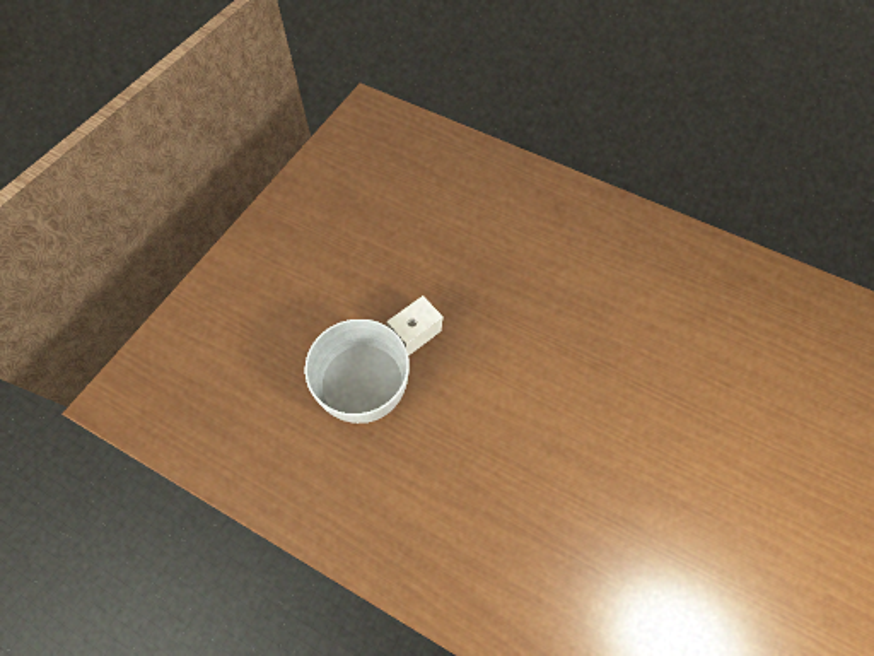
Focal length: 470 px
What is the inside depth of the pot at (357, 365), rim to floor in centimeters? 6 cm
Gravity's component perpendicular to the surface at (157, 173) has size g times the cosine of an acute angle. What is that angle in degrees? 90°
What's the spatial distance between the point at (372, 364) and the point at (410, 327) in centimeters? 8 cm
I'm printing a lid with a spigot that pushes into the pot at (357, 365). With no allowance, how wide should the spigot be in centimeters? 12 cm
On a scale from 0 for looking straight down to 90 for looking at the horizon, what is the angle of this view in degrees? 26°
